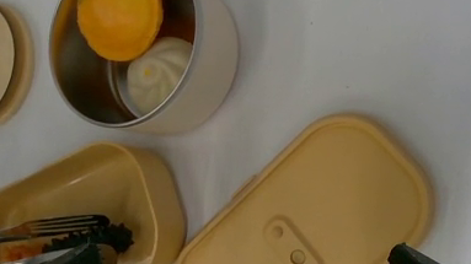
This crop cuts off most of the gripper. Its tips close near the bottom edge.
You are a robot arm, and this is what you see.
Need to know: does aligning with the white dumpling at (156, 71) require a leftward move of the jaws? yes
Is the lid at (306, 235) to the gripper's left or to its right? right
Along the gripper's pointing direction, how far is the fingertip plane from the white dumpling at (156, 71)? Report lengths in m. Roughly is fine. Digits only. 0.18
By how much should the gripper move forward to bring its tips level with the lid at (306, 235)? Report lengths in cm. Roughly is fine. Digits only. 9
